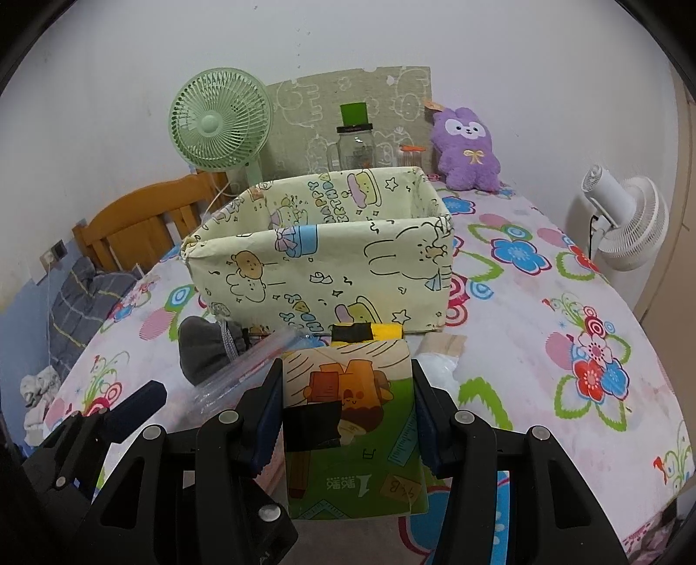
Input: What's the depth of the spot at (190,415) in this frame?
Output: Estimated at 16.8 centimeters.
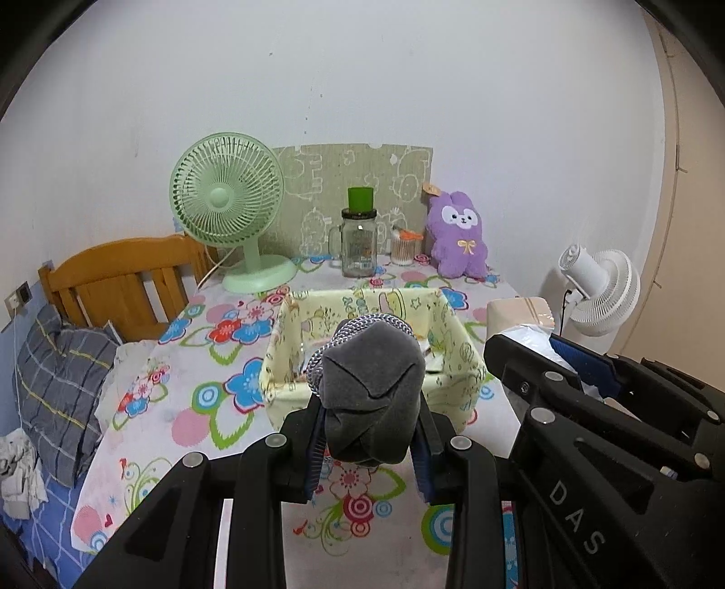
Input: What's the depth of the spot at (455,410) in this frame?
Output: Estimated at 24.3 centimeters.
